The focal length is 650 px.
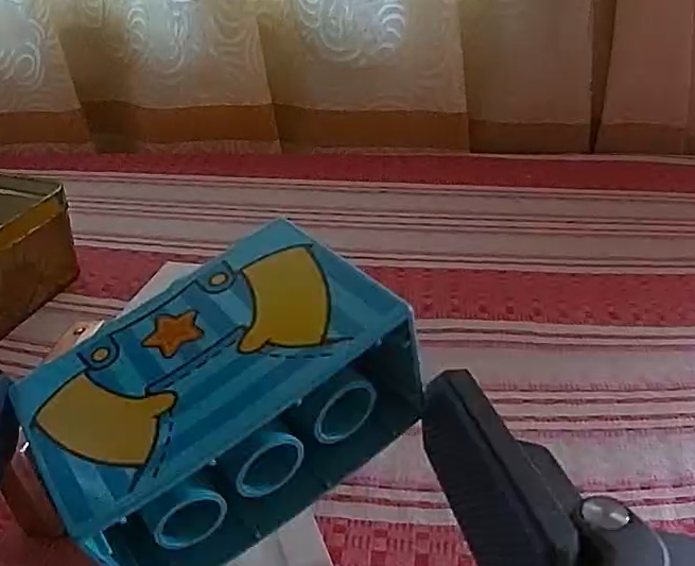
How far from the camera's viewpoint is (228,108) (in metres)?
0.491

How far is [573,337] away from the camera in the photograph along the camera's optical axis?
0.979 feet

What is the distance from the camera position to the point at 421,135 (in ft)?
1.647

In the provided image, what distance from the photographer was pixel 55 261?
1.045 ft

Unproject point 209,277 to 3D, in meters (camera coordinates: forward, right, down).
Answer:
(0.117, -0.025, -0.001)

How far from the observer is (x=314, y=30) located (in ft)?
1.523

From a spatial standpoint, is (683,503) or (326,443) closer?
(326,443)

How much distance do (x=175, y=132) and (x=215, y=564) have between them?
45.0cm

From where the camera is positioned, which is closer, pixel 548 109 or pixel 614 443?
pixel 614 443

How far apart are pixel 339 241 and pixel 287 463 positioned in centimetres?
28.1

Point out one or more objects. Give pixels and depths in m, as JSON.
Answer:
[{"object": "blue toy brick", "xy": [211, 397], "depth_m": 0.099}]

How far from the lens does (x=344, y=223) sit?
40.4 centimetres

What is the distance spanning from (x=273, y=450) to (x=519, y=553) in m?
0.045

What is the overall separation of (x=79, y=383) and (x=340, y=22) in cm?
41.1

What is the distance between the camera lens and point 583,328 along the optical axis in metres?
0.305

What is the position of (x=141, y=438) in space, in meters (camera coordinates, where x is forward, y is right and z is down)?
(0.095, -0.031, 0.024)

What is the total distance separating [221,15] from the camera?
443 mm

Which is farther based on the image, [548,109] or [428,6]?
[548,109]
